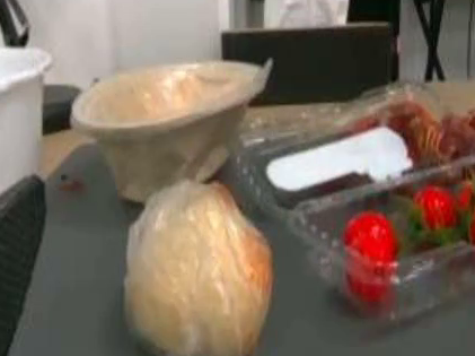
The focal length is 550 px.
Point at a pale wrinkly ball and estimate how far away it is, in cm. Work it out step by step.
Pixel: (199, 263)
Edges: (127, 267), (271, 280)
Apparent size = √((271 - 127)² + (280 - 267)²) = 145 px
True size ≈ 7.3 cm
Depth = focal length · true size / apparent size = 550 · 7.3 / 145 = 27.7 cm
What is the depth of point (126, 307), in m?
0.284
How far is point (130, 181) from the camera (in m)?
0.440
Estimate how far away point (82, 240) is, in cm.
40.9
